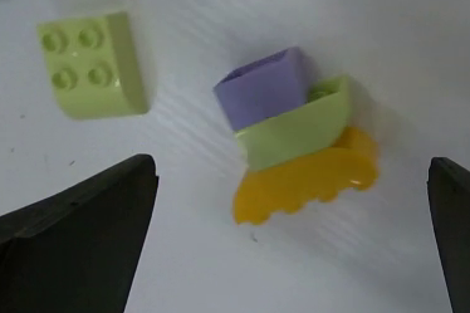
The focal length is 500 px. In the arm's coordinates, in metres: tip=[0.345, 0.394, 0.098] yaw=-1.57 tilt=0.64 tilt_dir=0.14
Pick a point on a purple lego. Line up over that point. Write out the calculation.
Purple lego: pixel (265, 88)
Spot straight below the gripper: (306, 125)
Error right in the image ~ -0.015 m
Error up in the image ~ 0.015 m
Image right, in the arm's axes = (cos(yaw), sin(yaw)) = (cos(-1.57), sin(-1.57)) = (0.001, -1.000)
Image up, in the arm's axes = (-sin(yaw), cos(yaw)) = (1.000, 0.001)
Move = error right * image right + error up * image up = -0.015 * (0.001, -1.000) + 0.015 * (1.000, 0.001) = (0.015, 0.015) m
Goal = tip + move = (0.345, 0.394) + (0.015, 0.015) = (0.360, 0.409) m
Distance to move = sqrt(0.015**2 + 0.015**2) = 0.021 m
Lined up to begin with (within 0.02 m)? 0.021 >= 0.02, so no
